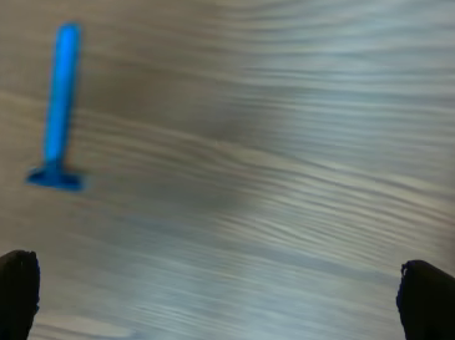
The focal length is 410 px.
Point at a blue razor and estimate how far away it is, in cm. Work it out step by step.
Location: (60, 105)
Opposite edges: (54, 51), (54, 187)
Size in the image = 187 - 51 = 136 px
Real size: about 9.7 cm
Distance from the camera = focal length * real size / size in the image = 410 * 9.7 / 136 = 29.2 cm
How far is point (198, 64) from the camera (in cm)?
27.5
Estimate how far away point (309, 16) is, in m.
0.266
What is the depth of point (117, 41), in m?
0.276
